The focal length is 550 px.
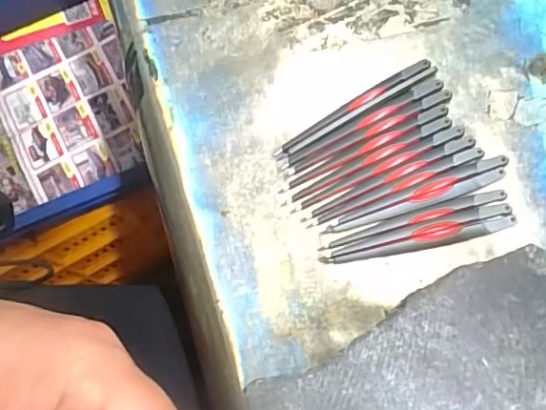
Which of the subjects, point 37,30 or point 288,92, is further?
point 37,30

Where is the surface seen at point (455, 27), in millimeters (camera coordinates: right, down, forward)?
(114, -111, 338)

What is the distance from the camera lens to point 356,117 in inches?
12.58

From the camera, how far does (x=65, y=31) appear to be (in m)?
0.676

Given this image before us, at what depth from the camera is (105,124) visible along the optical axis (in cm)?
64.1

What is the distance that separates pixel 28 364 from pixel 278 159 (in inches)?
7.44

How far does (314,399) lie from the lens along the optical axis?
0.748 feet

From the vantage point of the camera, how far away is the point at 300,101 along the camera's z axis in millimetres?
328

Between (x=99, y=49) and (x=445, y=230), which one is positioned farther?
(x=99, y=49)

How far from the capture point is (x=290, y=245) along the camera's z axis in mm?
306

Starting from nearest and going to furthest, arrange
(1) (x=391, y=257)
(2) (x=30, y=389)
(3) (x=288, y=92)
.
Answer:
(2) (x=30, y=389) → (1) (x=391, y=257) → (3) (x=288, y=92)

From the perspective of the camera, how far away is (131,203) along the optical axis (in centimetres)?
66.0

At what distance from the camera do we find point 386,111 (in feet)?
1.049

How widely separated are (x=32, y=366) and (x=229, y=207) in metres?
0.164

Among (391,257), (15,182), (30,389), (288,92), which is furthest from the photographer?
(15,182)

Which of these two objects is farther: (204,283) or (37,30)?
(37,30)

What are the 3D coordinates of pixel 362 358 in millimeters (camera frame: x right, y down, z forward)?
(38, 65, 230)

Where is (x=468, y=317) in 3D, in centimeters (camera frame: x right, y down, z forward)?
(8.4, 4.8, 23.3)

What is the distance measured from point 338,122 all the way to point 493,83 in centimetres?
9.7

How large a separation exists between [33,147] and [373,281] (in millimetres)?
487

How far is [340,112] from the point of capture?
1.060 ft

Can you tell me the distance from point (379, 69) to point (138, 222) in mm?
434

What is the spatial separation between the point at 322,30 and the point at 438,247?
5.96 inches
